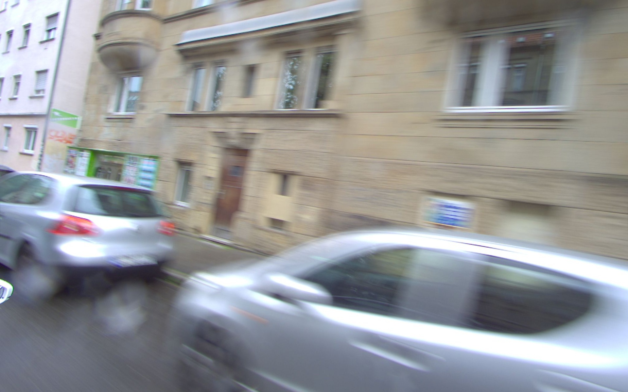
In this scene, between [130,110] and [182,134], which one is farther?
[130,110]

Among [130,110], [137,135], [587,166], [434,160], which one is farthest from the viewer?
[130,110]

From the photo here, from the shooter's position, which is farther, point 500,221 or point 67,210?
point 500,221

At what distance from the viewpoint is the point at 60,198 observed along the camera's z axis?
12.8ft

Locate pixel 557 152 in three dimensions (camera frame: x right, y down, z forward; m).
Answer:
(3.79, -0.78, 5.05)

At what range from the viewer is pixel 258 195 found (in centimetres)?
785

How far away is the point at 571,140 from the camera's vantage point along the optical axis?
4997 millimetres

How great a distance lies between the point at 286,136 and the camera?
7.58 m

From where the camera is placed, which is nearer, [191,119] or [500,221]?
[500,221]

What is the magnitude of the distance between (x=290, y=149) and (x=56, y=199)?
4548 millimetres

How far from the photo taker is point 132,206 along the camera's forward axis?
4640mm

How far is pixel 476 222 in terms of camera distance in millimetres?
5502

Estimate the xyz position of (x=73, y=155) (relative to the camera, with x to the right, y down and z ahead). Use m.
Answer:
(-9.58, -1.85, 12.76)

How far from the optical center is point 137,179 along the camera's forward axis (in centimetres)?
1041

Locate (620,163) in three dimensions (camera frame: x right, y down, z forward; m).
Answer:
(4.45, -0.58, 4.70)

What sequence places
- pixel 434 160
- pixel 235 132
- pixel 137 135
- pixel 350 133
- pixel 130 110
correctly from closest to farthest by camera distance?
1. pixel 434 160
2. pixel 350 133
3. pixel 235 132
4. pixel 137 135
5. pixel 130 110

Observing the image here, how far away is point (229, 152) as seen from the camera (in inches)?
349

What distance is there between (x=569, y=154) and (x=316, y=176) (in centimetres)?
442

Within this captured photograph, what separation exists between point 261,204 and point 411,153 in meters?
3.63

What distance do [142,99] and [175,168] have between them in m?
3.38

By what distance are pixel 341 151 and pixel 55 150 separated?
49.7 ft

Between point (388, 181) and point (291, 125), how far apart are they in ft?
8.81

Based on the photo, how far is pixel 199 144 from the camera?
9119 mm
